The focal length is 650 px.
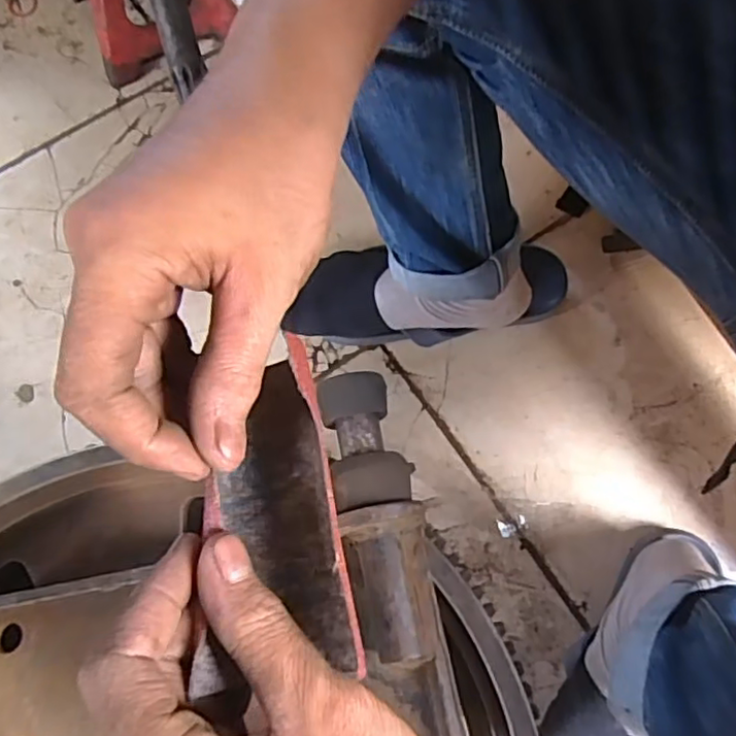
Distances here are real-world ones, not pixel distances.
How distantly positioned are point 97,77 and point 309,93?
2.184ft

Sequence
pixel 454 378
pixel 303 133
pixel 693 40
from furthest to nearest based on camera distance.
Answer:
1. pixel 454 378
2. pixel 693 40
3. pixel 303 133

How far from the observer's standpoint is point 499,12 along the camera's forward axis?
1.010 ft

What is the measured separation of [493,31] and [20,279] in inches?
22.17

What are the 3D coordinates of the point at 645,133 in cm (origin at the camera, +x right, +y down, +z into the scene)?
(14.9, -12.6, 34.5)

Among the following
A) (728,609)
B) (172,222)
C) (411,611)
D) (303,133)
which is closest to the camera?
(172,222)

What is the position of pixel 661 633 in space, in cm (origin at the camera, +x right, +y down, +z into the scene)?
(19.7, 17.8, 43.4)

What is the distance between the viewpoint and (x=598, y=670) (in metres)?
0.51

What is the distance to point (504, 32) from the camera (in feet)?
1.04

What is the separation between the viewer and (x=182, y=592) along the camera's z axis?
186 millimetres

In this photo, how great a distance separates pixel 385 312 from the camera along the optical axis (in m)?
0.60

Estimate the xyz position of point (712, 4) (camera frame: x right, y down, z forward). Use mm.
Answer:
(171, -180, 318)

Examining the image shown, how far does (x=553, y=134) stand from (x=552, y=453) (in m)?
0.34

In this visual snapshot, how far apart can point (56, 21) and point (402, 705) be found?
2.715ft

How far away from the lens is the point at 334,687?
0.17 m

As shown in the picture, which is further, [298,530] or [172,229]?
[298,530]

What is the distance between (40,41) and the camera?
0.75 m

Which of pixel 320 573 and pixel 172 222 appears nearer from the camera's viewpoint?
pixel 172 222

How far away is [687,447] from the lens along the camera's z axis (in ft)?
2.05

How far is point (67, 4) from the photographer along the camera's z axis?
756 mm

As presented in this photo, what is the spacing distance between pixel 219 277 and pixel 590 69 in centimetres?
24.1

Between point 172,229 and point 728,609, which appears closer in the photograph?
point 172,229

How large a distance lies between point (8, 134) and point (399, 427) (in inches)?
21.31
